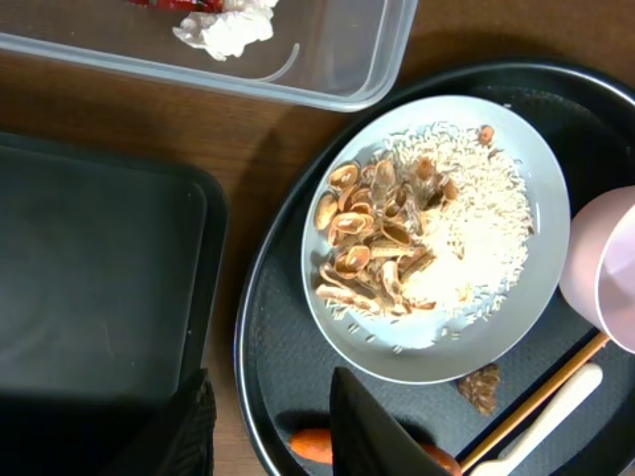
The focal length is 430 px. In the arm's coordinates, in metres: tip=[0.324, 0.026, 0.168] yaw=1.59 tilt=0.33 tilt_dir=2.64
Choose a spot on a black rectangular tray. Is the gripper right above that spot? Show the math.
Black rectangular tray: at (39, 245)
Where the gripper would land: (226, 245)
Error right in the image ≈ -0.109 m
Error up in the image ≈ 0.002 m
Image right, in the arm's axes = (cos(yaw), sin(yaw)) = (cos(1.59), sin(1.59)) = (-0.019, 1.000)
Image up, in the arm's axes = (-sin(yaw), cos(yaw)) = (-1.000, -0.019)
Move = error right × image right + error up × image up = -0.109 × (-0.019, 1.000) + 0.002 × (-1.000, -0.019) = (0.000, -0.109) m
Target = tip + move = (0.324, 0.026) + (0.000, -0.109) = (0.324, -0.083) m
Distance to move = √(0.000² + (-0.109)²) = 0.109 m
Lined up (within 0.02 m)? 0.109 ≥ 0.02, so no
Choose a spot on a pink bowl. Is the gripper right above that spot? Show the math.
Pink bowl: at (629, 279)
Where the gripper would land: (226, 245)
Error right in the image ≈ 0.296 m
Error up in the image ≈ -0.032 m
Image right, in the arm's axes = (cos(yaw), sin(yaw)) = (cos(1.59), sin(1.59)) = (-0.019, 1.000)
Image up, in the arm's axes = (-sin(yaw), cos(yaw)) = (-1.000, -0.019)
Move = error right × image right + error up × image up = 0.296 × (-0.019, 1.000) + (-0.032) × (-1.000, -0.019) = (0.026, 0.297) m
Target = tip + move = (0.324, 0.026) + (0.026, 0.297) = (0.350, 0.323) m
Distance to move = √(0.026² + 0.297²) = 0.298 m
Lined up (within 0.02 m)? 0.298 ≥ 0.02, so no
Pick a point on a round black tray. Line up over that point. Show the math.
Round black tray: at (617, 146)
Where the gripper would land: (226, 245)
Error right in the image ≈ 0.276 m
Error up in the image ≈ 0.066 m
Image right, in the arm's axes = (cos(yaw), sin(yaw)) = (cos(1.59), sin(1.59)) = (-0.019, 1.000)
Image up, in the arm's axes = (-sin(yaw), cos(yaw)) = (-1.000, -0.019)
Move = error right × image right + error up × image up = 0.276 × (-0.019, 1.000) + 0.066 × (-1.000, -0.019) = (-0.071, 0.275) m
Target = tip + move = (0.324, 0.026) + (-0.071, 0.275) = (0.253, 0.301) m
Distance to move = √((-0.071)² + 0.275²) = 0.284 m
Lined up before moving (within 0.02 m)? 0.284 ≥ 0.02, so no
